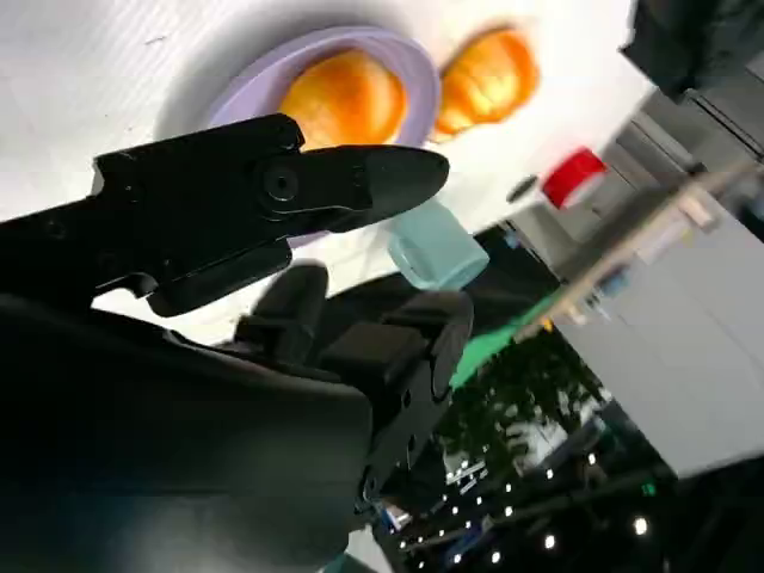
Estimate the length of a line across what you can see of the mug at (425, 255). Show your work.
True size ≈ 8.7 cm
Opposite edges: (403, 275), (460, 225)
Apparent size = √((460 - 403)² + (275 - 225)²) = 76 px
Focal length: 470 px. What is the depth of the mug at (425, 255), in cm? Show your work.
Depth = focal length · true size / apparent size = 470 · 8.7 / 76 = 53.8 cm
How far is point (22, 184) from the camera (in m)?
0.23
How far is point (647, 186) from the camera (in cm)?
219.9
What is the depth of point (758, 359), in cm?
206.6
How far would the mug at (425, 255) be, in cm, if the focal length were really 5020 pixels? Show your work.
Depth = focal length · true size / apparent size = 5020 · 8.7 / 76 = 574.7 cm
